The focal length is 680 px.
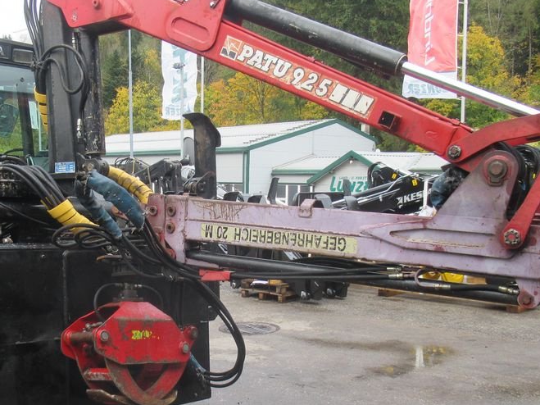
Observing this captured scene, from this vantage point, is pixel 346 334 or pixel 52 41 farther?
pixel 346 334

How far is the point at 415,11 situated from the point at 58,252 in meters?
12.4

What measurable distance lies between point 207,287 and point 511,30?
178 feet

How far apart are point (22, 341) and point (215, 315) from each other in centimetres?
142

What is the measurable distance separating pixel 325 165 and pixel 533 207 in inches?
922

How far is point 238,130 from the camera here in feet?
113

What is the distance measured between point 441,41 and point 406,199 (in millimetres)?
6550

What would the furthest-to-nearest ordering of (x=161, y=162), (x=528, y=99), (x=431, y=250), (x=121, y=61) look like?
(x=121, y=61) → (x=528, y=99) → (x=161, y=162) → (x=431, y=250)

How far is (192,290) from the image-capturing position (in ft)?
14.2

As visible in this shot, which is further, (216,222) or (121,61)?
(121,61)

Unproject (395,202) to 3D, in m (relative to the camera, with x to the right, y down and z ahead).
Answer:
(1.62, 0.01, 8.94)

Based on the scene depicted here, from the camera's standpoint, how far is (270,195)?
44.3ft

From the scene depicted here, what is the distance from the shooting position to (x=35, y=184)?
349cm

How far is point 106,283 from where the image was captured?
3908mm

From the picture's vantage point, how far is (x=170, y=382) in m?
3.67

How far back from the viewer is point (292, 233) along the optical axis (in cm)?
330

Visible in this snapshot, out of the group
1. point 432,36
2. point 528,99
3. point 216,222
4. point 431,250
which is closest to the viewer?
point 431,250

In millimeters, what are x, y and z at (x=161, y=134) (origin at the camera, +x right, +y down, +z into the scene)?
(-5637, -3483, 35252)

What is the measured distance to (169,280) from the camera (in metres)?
4.20

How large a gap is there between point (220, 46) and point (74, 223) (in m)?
1.22

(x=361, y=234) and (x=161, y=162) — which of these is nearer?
(x=361, y=234)

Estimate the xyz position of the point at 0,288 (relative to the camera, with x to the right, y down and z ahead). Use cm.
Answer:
(-143, 45, 348)

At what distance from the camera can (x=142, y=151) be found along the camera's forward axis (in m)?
28.9
